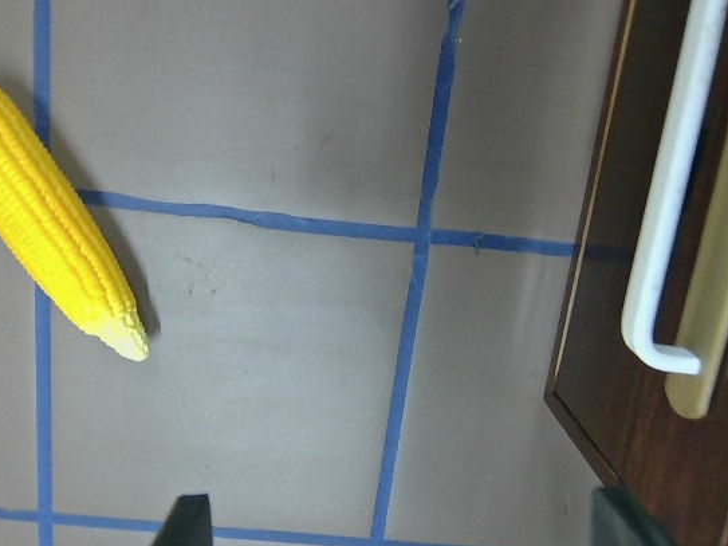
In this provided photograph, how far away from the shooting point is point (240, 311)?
0.413 m

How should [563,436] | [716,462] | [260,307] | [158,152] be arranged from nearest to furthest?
[716,462] < [158,152] < [260,307] < [563,436]

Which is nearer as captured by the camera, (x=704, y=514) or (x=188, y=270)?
(x=704, y=514)

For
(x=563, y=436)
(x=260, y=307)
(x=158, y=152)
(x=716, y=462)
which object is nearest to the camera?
(x=716, y=462)

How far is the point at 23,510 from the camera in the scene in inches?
17.41

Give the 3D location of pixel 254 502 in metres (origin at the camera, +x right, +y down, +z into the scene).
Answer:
(-0.080, 0.168, 0.450)

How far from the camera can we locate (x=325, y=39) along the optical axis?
372 millimetres

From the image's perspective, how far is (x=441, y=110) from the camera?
387 mm

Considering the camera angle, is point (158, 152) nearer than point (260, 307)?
Yes

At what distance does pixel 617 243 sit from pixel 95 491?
0.388 meters

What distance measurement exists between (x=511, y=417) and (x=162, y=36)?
1.113ft

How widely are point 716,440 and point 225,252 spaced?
0.287 m

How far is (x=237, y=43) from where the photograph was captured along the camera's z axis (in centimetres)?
37.0

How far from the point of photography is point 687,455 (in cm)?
26.8

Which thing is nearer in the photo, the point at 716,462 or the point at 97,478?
the point at 716,462

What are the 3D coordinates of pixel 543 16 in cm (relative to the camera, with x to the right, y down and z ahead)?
(10.7, -15.3, 37.6)

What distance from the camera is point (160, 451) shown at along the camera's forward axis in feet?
1.429

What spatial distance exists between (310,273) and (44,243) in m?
0.158

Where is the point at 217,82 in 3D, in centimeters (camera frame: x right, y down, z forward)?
(-8.8, -11.5, 37.5)

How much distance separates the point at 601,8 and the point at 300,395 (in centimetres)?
31.0

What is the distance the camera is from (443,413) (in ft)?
1.445

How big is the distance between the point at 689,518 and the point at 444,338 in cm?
19.2

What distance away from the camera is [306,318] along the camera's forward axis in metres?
0.416
